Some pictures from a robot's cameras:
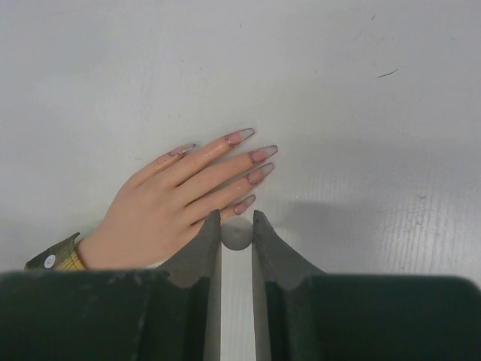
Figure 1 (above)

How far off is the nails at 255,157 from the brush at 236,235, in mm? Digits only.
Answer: 123
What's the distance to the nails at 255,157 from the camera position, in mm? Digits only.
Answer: 237
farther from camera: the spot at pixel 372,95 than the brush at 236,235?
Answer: yes
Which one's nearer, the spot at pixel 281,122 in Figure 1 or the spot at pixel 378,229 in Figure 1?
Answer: spot at pixel 378,229 in Figure 1
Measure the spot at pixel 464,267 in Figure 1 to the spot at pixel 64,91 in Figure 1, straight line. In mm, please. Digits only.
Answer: 428
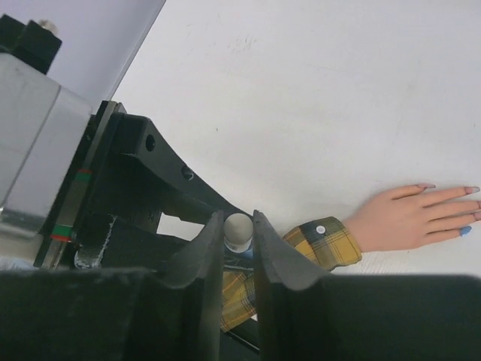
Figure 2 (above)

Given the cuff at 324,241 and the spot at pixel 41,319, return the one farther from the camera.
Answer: cuff at 324,241
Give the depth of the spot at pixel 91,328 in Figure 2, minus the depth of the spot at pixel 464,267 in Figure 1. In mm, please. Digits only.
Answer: -156
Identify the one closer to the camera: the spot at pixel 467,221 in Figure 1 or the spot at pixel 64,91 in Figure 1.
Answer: spot at pixel 467,221 in Figure 1
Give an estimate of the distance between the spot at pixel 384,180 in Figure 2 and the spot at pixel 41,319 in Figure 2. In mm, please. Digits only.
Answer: 480
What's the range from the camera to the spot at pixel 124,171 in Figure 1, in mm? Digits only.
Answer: 305
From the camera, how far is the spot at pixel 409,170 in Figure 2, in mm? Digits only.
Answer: 440
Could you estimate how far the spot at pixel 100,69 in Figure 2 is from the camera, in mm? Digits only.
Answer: 710
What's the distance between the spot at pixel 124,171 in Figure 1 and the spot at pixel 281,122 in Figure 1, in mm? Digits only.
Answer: 172
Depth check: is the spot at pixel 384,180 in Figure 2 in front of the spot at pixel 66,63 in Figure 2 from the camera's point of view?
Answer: yes
